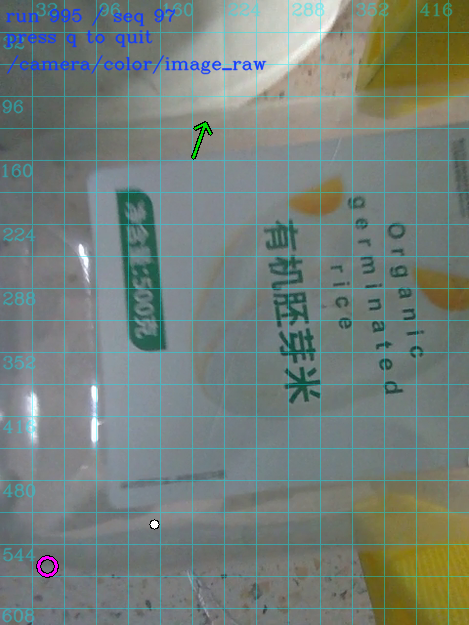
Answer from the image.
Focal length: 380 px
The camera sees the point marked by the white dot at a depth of 4.4 inches.
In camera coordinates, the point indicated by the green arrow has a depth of 5.1 inches.
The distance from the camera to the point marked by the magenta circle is 4.4 inches.
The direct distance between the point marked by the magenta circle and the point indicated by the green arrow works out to 5.9 inches.
